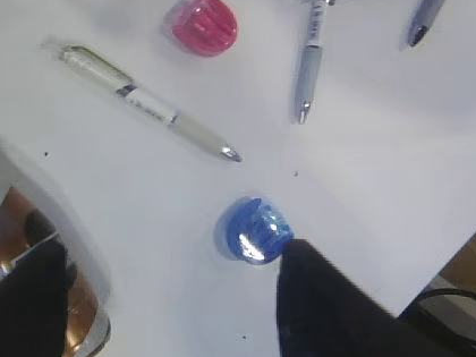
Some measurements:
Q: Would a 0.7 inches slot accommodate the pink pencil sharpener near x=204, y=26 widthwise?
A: No.
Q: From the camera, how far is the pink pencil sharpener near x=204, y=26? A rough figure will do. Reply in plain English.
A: The depth of the pink pencil sharpener near x=204, y=26 is 37 centimeters.
